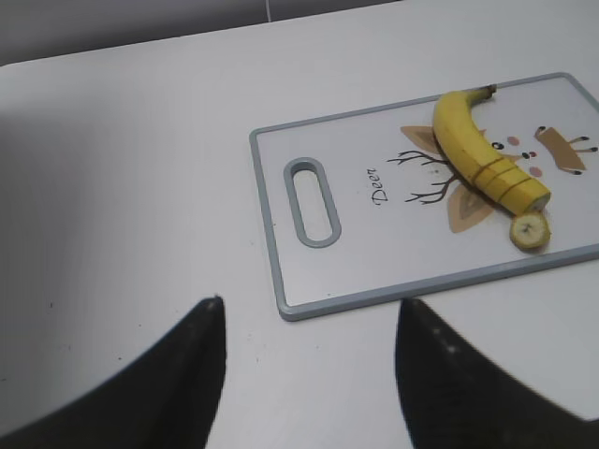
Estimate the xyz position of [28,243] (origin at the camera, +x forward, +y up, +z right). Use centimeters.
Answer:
(41.8, -3.1, -24.4)

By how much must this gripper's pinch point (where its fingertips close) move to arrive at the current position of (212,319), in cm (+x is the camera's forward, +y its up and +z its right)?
(-1.6, 0.7, -2.2)

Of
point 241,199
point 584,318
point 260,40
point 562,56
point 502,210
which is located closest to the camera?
point 584,318

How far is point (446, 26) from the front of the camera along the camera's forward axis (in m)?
0.580

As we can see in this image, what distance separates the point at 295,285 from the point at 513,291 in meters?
0.168

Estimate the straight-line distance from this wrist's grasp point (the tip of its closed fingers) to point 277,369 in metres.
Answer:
0.227

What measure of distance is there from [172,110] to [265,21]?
0.224 metres

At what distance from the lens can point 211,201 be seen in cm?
43.2

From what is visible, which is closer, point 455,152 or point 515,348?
point 515,348

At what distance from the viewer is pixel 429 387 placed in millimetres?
93

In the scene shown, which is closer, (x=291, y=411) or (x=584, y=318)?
(x=291, y=411)

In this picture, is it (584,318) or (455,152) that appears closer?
(584,318)

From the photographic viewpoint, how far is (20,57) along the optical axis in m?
0.613

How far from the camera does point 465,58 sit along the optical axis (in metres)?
0.537

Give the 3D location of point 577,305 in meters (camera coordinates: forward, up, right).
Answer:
(0.346, -0.072, 0.206)

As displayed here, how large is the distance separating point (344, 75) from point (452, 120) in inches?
6.22

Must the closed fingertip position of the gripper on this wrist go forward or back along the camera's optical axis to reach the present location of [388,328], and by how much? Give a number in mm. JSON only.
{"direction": "forward", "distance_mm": 224}

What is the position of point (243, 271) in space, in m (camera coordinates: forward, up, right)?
(0.383, -0.052, -0.046)

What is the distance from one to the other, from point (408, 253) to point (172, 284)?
0.195 m

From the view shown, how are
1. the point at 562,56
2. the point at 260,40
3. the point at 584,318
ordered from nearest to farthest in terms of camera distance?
the point at 584,318
the point at 562,56
the point at 260,40

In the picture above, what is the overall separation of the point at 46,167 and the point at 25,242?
0.093 meters

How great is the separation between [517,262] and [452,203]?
0.072 m

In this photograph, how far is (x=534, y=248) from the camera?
0.371 m

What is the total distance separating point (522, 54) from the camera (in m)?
0.533

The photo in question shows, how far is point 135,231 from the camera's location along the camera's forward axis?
0.417m

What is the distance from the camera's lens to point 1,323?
37.1cm

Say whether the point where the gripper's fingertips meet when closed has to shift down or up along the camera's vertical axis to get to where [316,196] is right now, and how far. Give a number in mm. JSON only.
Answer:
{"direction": "up", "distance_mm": 43}
